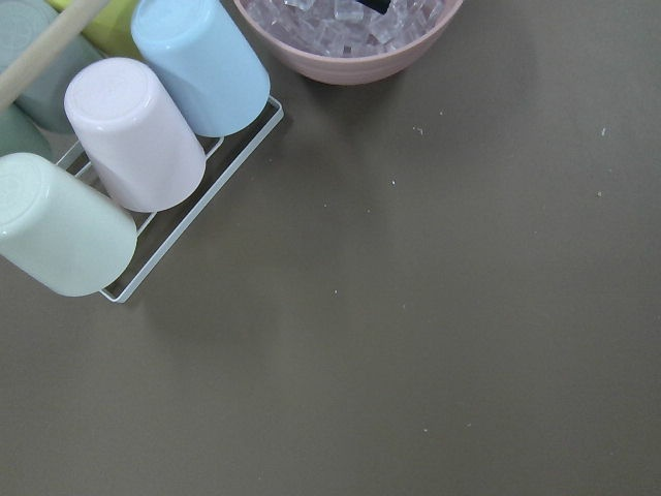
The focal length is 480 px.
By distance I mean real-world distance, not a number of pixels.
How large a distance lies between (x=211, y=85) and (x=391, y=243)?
7.81 inches

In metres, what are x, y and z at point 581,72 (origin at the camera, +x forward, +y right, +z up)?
(0.448, 0.235, 0.166)

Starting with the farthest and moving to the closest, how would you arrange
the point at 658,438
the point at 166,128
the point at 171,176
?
the point at 658,438 > the point at 171,176 > the point at 166,128

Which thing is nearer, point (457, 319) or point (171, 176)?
point (171, 176)

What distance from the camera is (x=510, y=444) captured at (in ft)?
1.27

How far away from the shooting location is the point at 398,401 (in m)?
0.40

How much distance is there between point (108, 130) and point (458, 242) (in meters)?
0.29

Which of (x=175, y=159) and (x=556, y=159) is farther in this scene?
(x=556, y=159)

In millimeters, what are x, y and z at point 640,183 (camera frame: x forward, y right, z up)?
(425, 275, 60)

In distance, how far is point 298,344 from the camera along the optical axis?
1.340ft

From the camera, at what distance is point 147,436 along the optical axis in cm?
39.8

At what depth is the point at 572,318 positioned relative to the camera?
404 mm

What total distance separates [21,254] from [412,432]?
309 millimetres

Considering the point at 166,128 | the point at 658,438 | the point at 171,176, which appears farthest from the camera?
the point at 658,438

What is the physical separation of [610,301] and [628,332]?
0.093 feet

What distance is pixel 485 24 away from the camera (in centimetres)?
46.2

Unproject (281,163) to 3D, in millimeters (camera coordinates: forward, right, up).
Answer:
(442, -46, 80)

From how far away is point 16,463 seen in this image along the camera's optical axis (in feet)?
1.30

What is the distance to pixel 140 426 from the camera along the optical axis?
40.0 centimetres

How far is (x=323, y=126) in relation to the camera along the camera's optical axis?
0.45 metres

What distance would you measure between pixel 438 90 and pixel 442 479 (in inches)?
13.38

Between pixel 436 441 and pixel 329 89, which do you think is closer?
pixel 436 441

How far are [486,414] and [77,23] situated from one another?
15.85 inches
